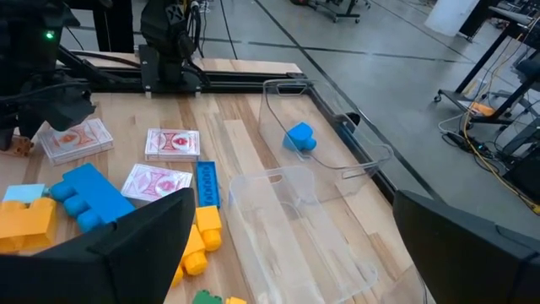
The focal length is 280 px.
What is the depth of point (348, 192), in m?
0.52
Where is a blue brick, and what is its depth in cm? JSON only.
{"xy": [207, 174], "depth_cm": 46.8}
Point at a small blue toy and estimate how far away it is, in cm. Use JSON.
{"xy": [93, 199], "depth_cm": 36.6}
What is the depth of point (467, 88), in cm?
329.4
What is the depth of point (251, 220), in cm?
43.9
